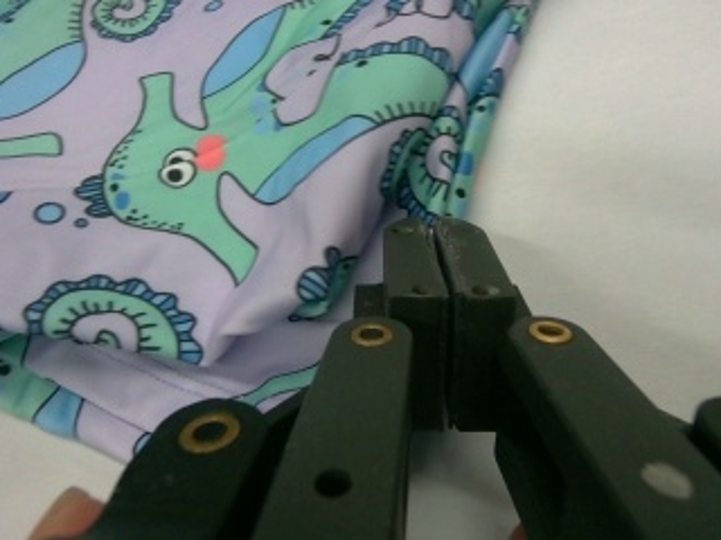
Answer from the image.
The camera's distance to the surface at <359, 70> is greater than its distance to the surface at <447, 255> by 5 cm.
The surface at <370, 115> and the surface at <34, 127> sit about 11 cm from each other.
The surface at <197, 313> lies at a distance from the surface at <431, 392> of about 6 cm.
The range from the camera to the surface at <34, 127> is 16 cm.
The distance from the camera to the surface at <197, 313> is 12 cm.
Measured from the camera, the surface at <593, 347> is 7 cm away.
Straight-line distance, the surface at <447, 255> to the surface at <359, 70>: 7 cm.
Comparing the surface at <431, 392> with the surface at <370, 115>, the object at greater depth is the surface at <370, 115>.
